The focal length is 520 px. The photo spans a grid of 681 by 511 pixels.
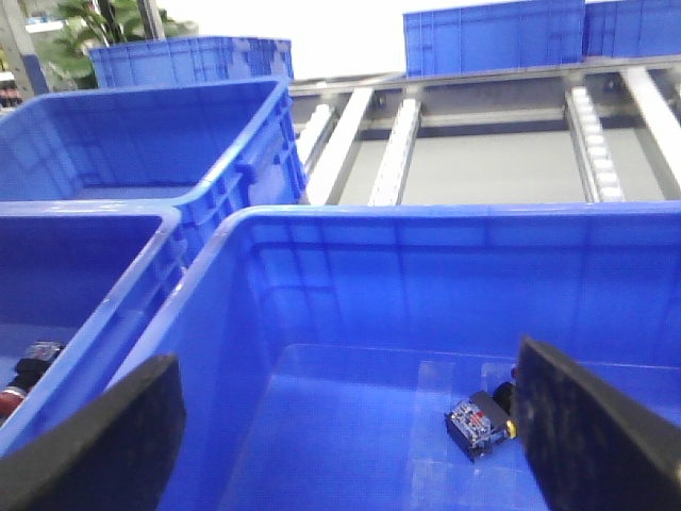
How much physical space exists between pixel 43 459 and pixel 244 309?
0.381m

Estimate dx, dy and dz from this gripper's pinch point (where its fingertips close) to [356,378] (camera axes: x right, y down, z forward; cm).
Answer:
(1.5, 9.4, 37.2)

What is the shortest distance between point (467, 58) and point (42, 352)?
1.195 metres

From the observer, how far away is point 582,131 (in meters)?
0.849

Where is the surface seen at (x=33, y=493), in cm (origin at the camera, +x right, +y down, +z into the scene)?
(-3.8, 3.1, 6.6)

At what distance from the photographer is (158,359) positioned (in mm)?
109

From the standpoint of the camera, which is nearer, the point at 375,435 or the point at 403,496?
the point at 403,496

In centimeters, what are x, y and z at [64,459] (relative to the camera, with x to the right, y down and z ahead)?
(-3.8, 3.0, 7.4)

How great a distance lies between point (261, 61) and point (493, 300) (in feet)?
4.912

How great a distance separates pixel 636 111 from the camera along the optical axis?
2.998 ft

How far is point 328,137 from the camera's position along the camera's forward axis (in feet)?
3.334

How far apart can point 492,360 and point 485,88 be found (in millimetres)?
689

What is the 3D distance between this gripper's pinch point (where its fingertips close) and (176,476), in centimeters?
28.9

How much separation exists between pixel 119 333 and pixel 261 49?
153.6 centimetres

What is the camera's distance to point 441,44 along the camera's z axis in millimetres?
1361

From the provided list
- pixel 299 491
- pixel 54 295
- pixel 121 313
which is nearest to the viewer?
pixel 121 313

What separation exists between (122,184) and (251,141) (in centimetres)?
39.3

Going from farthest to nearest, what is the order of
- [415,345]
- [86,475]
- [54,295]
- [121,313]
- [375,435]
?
1. [54,295]
2. [415,345]
3. [375,435]
4. [121,313]
5. [86,475]

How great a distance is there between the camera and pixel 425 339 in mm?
489

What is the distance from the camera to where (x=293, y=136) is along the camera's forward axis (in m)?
0.720

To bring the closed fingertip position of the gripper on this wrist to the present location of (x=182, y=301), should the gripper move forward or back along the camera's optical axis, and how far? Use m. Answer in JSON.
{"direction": "forward", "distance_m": 0.251}

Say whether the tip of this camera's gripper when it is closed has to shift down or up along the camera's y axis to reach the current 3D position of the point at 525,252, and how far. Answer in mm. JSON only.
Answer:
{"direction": "up", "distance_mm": 25}

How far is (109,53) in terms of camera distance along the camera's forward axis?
5.222 feet

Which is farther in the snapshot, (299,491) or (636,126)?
(636,126)

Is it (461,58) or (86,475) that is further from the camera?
(461,58)

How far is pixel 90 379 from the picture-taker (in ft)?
1.145

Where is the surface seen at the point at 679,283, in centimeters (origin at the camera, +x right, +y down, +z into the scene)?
(25.6, 3.0, 39.5)
